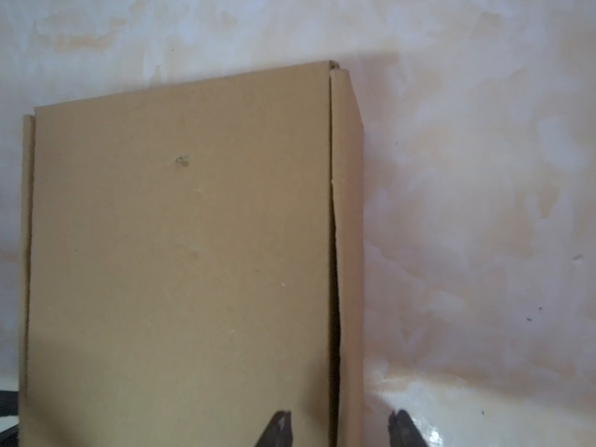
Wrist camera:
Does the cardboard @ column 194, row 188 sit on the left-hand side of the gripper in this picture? Yes
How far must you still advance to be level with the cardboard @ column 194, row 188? That'd be 55 millimeters.
